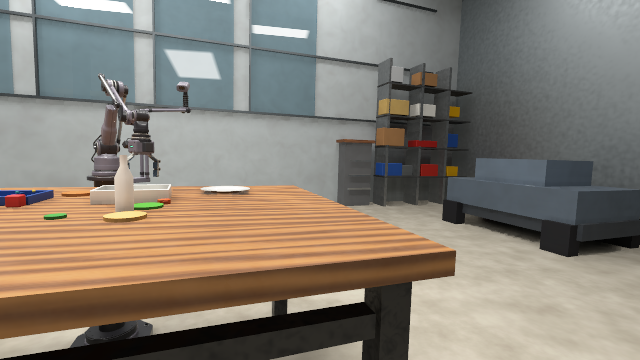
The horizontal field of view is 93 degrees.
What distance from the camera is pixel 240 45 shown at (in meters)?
5.585

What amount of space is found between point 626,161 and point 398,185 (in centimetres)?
376.5

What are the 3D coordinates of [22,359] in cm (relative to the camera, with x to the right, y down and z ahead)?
(-42.8, 25.8, 43.7)

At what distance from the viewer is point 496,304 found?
2.177m

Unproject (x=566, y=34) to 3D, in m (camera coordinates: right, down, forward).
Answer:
(4.163, -2.457, 5.123)

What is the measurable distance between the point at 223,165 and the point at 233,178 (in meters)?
0.306

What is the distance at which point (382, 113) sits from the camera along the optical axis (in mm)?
6239

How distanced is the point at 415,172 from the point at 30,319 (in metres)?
6.667

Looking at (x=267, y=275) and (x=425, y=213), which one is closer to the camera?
(x=267, y=275)

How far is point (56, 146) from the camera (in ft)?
15.836

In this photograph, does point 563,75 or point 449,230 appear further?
point 563,75

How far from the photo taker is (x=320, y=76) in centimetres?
620.9

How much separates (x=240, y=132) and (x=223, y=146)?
1.356 ft

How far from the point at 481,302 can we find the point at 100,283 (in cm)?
243.9

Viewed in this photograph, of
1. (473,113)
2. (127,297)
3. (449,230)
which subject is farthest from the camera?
(473,113)

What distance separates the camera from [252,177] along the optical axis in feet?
19.419

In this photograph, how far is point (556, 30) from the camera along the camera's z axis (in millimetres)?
5270

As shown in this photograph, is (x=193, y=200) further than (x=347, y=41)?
No

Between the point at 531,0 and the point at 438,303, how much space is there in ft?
20.750

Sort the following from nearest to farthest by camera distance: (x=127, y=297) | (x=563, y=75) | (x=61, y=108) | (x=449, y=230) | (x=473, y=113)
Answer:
(x=127, y=297)
(x=449, y=230)
(x=61, y=108)
(x=563, y=75)
(x=473, y=113)

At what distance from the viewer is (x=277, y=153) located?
604.5 centimetres

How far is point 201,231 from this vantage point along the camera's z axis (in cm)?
66.8

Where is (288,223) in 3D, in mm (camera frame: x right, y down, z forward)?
(-80, 110, 768)
